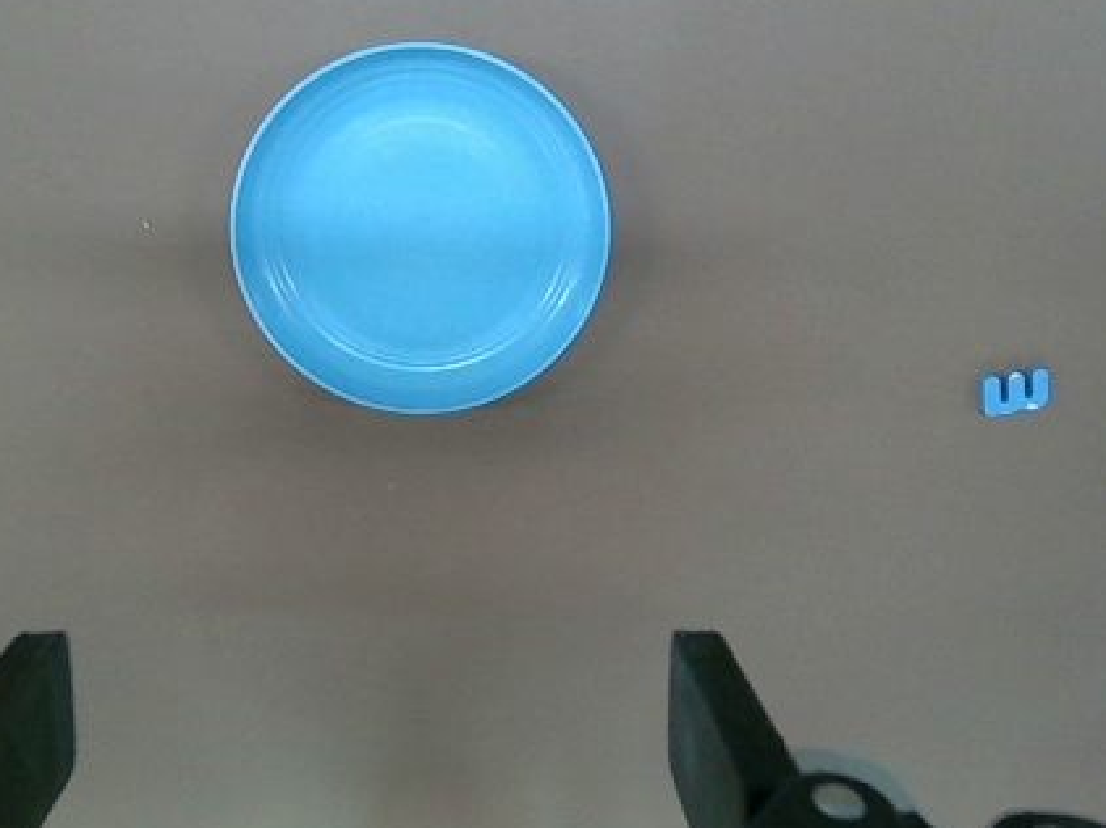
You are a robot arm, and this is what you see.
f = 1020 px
The true width of the blue plate is 19.7 cm.
Measured from the camera, the blue plate is 54.6 cm away.
